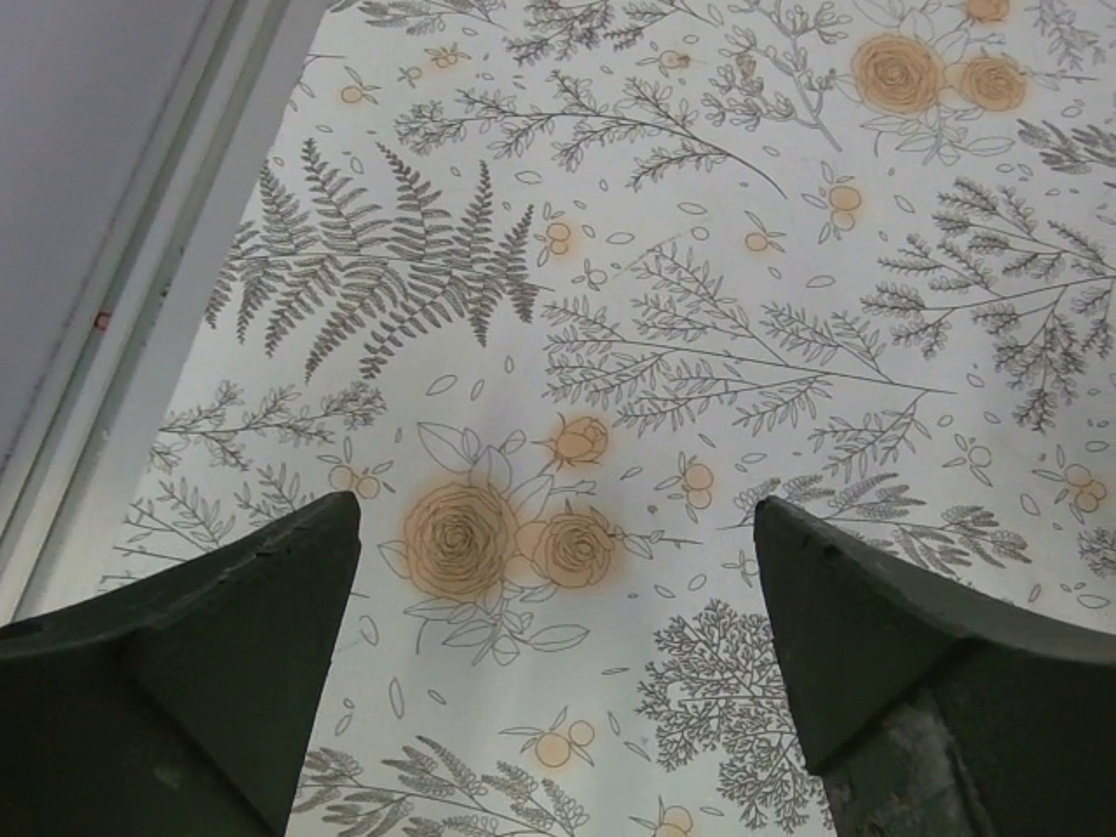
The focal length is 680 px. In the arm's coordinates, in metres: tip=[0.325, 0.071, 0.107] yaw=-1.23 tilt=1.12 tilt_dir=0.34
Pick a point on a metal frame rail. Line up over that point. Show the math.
Metal frame rail: pixel (157, 297)
Spot straight below the gripper: (551, 547)
Offset right in the picture ≈ -0.158 m
Offset up in the picture ≈ 0.096 m
Picture right, in the arm's axes = (cos(yaw), sin(yaw)) = (cos(-1.23), sin(-1.23)) = (0.334, -0.942)
Picture up, in the arm's axes = (-sin(yaw), cos(yaw)) = (0.942, 0.334)
Move = offset right × picture right + offset up × picture up = -0.158 × (0.334, -0.942) + 0.096 × (0.942, 0.334) = (0.038, 0.181) m
Goal = tip + move = (0.325, 0.071) + (0.038, 0.181) = (0.363, 0.252) m
Distance to move = √(0.038² + 0.181²) = 0.185 m
Already lined up (within 0.02 m)? 0.185 ≥ 0.02, so no
